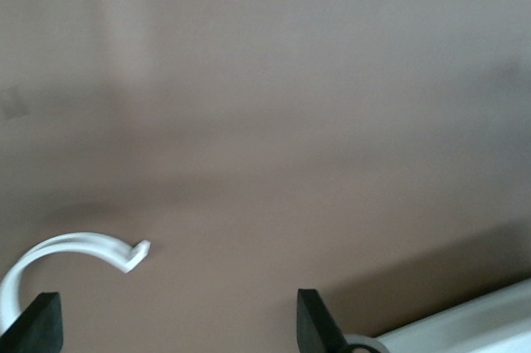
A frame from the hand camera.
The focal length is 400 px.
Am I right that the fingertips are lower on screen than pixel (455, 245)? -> yes
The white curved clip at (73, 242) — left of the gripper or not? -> yes
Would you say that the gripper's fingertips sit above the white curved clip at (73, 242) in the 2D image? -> no
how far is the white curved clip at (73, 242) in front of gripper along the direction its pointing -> 24.1 cm
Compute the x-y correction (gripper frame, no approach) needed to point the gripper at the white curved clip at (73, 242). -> left by 12.7 cm, down by 5.7 cm
